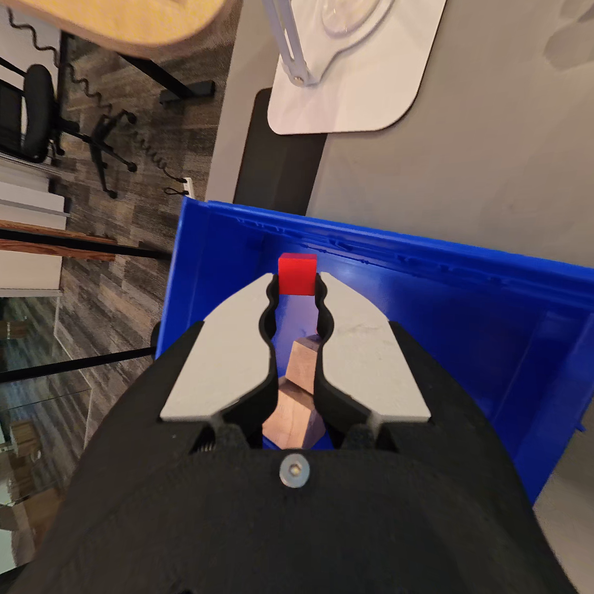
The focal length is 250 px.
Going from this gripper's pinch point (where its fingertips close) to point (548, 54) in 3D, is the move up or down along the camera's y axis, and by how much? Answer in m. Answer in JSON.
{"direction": "up", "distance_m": 0.152}

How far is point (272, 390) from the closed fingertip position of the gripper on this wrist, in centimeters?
7.9

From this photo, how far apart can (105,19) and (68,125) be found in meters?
2.49

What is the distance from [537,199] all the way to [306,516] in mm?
232

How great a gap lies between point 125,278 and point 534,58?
249.9 centimetres

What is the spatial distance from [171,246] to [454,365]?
6.072 ft

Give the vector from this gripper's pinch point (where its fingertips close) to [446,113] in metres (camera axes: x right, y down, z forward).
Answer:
(0.120, -0.136, 0.056)

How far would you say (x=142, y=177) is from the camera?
1924 mm

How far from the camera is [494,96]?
182 millimetres

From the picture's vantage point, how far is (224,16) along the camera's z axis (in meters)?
0.12

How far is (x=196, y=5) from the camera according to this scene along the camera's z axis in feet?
0.36

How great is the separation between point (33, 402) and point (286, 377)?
17.410ft

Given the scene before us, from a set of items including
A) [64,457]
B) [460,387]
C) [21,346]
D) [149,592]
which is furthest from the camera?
[21,346]

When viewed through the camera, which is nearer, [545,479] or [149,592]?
[149,592]

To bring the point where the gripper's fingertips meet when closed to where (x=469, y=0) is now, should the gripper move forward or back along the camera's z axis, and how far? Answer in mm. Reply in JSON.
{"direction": "forward", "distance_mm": 47}

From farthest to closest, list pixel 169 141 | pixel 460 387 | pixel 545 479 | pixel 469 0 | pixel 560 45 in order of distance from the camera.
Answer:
1. pixel 169 141
2. pixel 469 0
3. pixel 560 45
4. pixel 545 479
5. pixel 460 387

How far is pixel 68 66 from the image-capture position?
106.19 inches

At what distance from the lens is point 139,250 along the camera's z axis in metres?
1.61

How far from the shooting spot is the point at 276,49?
293 millimetres

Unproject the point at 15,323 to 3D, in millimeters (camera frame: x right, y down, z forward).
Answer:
(-4480, 420, 3960)

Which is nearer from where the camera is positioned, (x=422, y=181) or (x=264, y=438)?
(x=422, y=181)

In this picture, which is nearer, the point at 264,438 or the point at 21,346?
the point at 264,438

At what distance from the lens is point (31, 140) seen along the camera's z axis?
1660mm

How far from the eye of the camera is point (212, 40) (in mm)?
1464

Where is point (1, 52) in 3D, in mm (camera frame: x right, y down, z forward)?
(-2963, -2449, 2498)

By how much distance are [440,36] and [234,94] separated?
0.25 metres

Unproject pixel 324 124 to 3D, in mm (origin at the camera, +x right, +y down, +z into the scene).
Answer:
(29, -176, 254)
